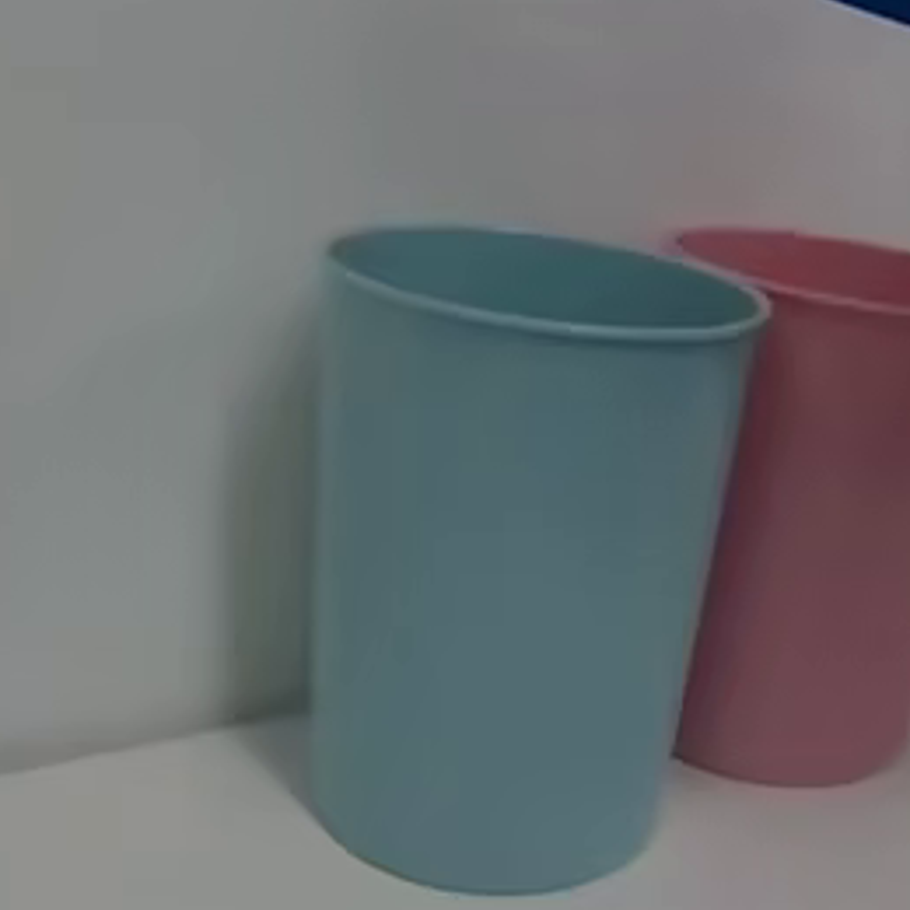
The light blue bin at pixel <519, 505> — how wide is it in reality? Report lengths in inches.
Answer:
approx. 5.3 in
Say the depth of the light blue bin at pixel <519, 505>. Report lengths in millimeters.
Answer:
approx. 436 mm
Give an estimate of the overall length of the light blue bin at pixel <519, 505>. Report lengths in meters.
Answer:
approx. 0.265 m
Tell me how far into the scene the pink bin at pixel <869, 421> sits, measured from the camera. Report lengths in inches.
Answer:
approx. 20.7 in
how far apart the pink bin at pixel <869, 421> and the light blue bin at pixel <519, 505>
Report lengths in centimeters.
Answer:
approx. 16.0 cm
